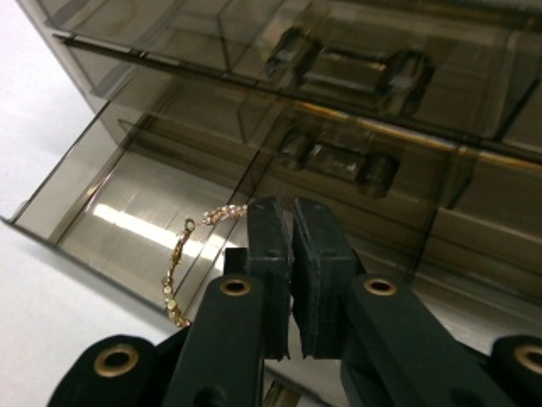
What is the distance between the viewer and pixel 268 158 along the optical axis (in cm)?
17.8

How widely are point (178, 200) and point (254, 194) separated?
0.119 ft

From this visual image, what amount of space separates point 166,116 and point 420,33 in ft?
0.326

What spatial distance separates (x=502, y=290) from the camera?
140mm

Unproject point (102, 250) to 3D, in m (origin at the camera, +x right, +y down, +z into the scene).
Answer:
(-0.077, 0.021, 0.162)

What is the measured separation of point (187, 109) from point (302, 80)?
0.063 metres

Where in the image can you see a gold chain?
(170, 287)

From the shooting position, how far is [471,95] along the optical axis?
3.26 inches

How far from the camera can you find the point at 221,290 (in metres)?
0.070

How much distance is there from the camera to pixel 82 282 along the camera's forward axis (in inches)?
6.17

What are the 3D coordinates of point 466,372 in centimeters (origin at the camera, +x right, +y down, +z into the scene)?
(2.7, 2.4, 5.2)

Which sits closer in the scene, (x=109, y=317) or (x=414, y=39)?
(x=414, y=39)

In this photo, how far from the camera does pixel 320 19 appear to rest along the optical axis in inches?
3.25

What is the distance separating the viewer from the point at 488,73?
3.06 inches

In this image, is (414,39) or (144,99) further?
(144,99)

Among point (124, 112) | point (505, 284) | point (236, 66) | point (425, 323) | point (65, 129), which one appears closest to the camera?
point (425, 323)

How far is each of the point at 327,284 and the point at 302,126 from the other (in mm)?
55

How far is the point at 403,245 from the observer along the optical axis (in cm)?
15.2
